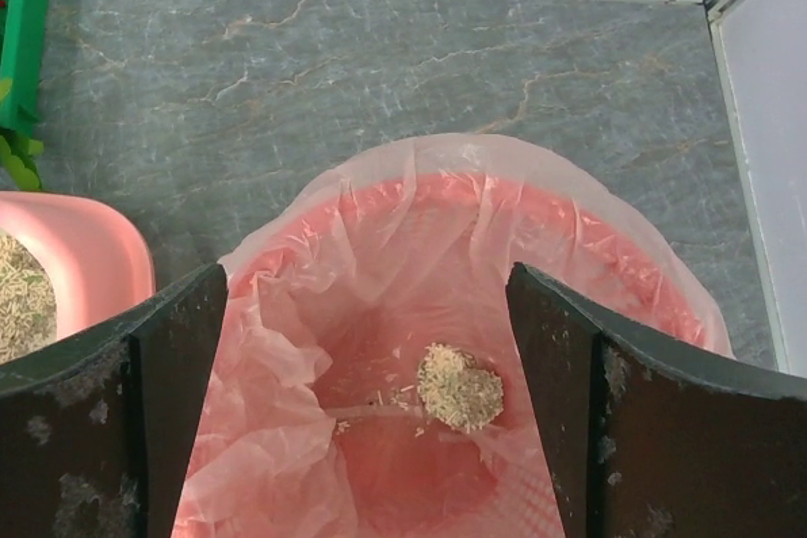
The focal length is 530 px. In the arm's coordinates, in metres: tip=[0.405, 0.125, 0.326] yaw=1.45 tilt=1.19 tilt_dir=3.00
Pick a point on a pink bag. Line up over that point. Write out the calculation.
Pink bag: at (390, 259)
Where the gripper would land: (345, 345)
Gap right in the picture ≈ 0.022 m
Gap up in the picture ≈ 0.036 m
Picture right, in the arm's axes = (cos(yaw), sin(yaw)) = (cos(1.45), sin(1.45)) = (0.121, 0.993)
Picture up, in the arm's axes = (-sin(yaw), cos(yaw)) = (-0.993, 0.121)
Move = gap right * picture right + gap up * picture up = 0.022 * (0.121, 0.993) + 0.036 * (-0.993, 0.121) = (-0.033, 0.026) m
New position = tip + move = (0.405, 0.125) + (-0.033, 0.026) = (0.372, 0.151) m
Distance to move = sqrt((-0.033)^2 + 0.026^2) = 0.042 m
Lined up already (within 0.02 m)? 0.042 >= 0.02, so no
